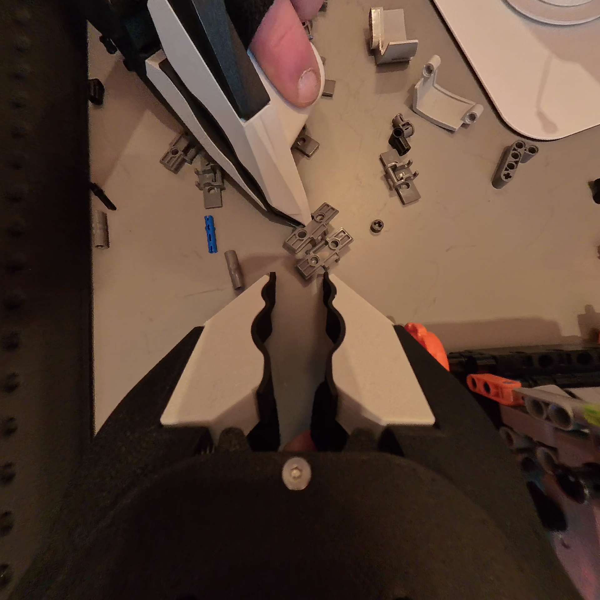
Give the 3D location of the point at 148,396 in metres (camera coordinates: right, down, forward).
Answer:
(-0.041, 0.026, 0.068)

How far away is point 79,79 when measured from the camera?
6.96 inches

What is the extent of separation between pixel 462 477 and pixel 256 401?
50 mm

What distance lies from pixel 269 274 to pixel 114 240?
0.363 feet

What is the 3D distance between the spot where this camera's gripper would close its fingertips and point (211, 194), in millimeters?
80

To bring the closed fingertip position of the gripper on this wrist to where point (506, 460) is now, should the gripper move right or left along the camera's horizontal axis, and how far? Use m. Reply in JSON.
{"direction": "right", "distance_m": 0.045}

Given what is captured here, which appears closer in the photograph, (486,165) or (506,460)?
(506,460)

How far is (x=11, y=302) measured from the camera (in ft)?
0.451

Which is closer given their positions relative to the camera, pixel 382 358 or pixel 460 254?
pixel 382 358

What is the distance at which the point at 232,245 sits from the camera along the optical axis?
0.529ft

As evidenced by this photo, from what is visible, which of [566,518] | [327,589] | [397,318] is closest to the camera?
[327,589]

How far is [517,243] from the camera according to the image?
0.156 meters

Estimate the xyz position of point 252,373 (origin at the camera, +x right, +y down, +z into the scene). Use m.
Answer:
(-0.014, 0.022, 0.075)

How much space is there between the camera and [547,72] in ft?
0.560

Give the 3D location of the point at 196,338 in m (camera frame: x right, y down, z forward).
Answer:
(-0.036, 0.013, 0.087)

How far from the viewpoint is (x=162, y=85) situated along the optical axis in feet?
0.389

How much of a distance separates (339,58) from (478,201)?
0.142 meters

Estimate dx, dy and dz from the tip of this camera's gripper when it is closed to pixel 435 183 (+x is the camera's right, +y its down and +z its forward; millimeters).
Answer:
(88, -61, 11)

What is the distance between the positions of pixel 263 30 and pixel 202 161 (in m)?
0.091

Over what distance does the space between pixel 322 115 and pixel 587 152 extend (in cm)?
17.5

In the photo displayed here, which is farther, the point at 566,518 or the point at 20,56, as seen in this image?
the point at 20,56

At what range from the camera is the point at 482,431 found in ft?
0.200

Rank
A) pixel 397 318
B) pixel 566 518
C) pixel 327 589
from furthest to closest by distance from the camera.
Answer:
pixel 397 318 → pixel 566 518 → pixel 327 589

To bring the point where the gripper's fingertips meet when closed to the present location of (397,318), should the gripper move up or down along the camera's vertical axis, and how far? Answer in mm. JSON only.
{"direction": "down", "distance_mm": 26}

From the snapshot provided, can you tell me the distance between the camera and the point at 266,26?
0.091 metres

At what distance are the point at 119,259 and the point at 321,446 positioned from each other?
6.62 inches

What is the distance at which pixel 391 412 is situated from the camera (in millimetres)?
65
